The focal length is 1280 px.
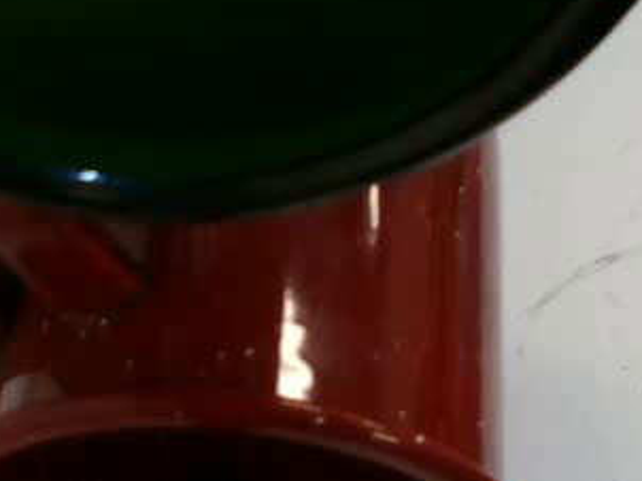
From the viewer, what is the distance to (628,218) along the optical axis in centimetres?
34.3

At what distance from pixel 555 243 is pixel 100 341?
18.2 centimetres

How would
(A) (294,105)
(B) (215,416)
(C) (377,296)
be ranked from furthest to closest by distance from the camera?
(C) (377,296) → (B) (215,416) → (A) (294,105)

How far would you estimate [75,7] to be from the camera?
126mm

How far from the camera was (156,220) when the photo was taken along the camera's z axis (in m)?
0.125

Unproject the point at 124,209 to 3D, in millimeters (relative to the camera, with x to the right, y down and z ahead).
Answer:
(-19, -3, 125)

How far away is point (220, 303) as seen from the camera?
0.186 m

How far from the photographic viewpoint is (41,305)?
198 mm

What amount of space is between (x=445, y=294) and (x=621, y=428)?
0.127m

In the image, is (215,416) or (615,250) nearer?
(215,416)

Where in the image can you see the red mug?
(247,443)

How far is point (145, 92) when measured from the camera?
125mm

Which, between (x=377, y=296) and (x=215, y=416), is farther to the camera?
(x=377, y=296)

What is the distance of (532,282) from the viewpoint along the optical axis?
1.095ft

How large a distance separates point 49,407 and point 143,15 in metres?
0.072

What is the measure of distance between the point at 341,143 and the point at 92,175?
0.025m

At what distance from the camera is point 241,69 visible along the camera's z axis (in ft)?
0.408

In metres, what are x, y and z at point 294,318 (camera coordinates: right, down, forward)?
(-0.004, 0.011, 0.185)
